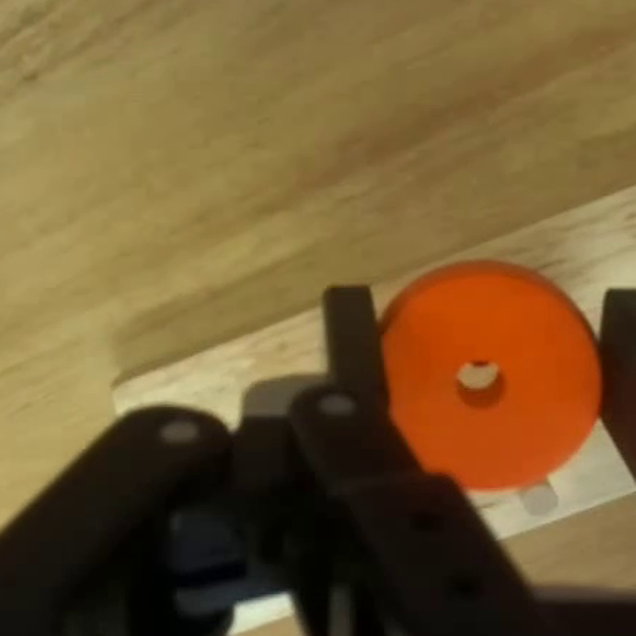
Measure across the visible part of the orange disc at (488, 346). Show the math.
True size: about 3.7 cm
Edge pixels: (477, 262), (509, 489)
Size in the image = sqrt((509 - 477)^2 + (489 - 262)^2) = 229 px
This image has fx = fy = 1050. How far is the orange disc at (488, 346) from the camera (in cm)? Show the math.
Depth = focal length * true size / size in the image = 1050 * 3.7 / 229 = 17.0 cm
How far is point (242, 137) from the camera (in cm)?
20.4
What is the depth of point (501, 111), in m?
0.201
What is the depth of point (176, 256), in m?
0.208
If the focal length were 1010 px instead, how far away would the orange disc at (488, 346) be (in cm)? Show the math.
Depth = focal length * true size / size in the image = 1010 * 3.7 / 229 = 16.3 cm
